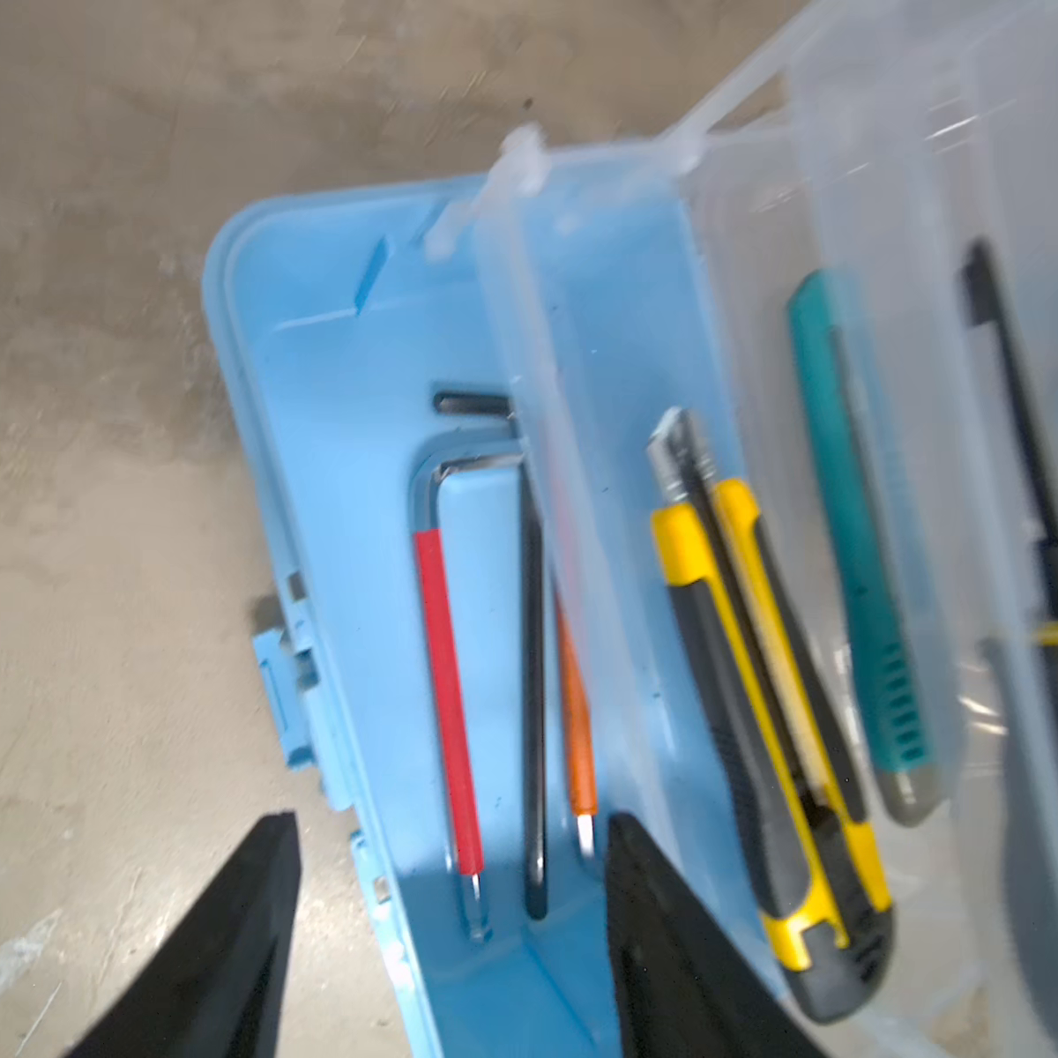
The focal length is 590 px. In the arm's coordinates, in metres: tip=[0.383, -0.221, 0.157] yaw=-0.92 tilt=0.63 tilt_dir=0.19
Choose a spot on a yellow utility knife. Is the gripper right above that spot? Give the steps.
Yellow utility knife: at (774, 724)
Going straight down, the gripper lands at: (364, 740)
Error right in the image: about 0.106 m
Error up in the image: about 0.002 m
Image right, in the arm's axes = (cos(yaw), sin(yaw)) = (cos(-0.92), sin(-0.92)) = (0.606, -0.796)
Image up, in the arm's axes = (-sin(yaw), cos(yaw)) = (0.796, 0.606)
Move = error right * image right + error up * image up = 0.106 * (0.606, -0.796) + 0.002 * (0.796, 0.606) = (0.066, -0.083) m
Goal = tip + move = (0.383, -0.221) + (0.066, -0.083) = (0.449, -0.304) m
Length of the move = sqrt(0.066^2 + (-0.083)^2) = 0.106 m
Lined up (within 0.02 m)? 0.106 >= 0.02, so no
